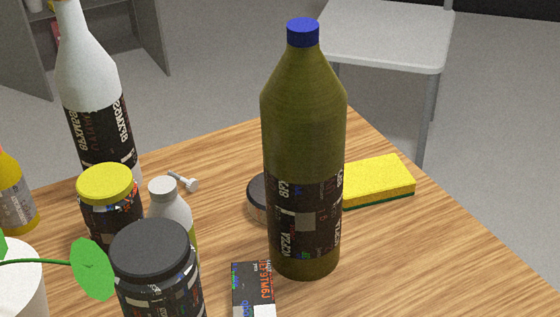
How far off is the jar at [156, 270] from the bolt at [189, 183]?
Between the bolt at [189, 183] and the jar at [156, 270], the distance is 28.5 cm.
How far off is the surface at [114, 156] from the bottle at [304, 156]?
Between the bottle at [304, 156] and the surface at [114, 156], the distance is 31.3 cm.
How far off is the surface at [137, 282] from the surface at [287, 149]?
Between the surface at [287, 149] and the surface at [137, 282], the distance is 18.9 cm.
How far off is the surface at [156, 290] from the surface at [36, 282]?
Between the surface at [36, 282] and the surface at [156, 290], the distance is 11.9 cm.
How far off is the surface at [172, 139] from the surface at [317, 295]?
Between the surface at [317, 295] and the surface at [172, 139], the distance is 163.4 cm.
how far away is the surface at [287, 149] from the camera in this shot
From the lens, the surface at [287, 149] is about 57.3 cm away.
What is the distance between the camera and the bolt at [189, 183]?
The photo places the bolt at [189, 183] at a depth of 81.3 cm.
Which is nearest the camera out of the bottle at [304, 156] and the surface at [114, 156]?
Measured from the camera, the closer of the bottle at [304, 156] and the surface at [114, 156] is the bottle at [304, 156].
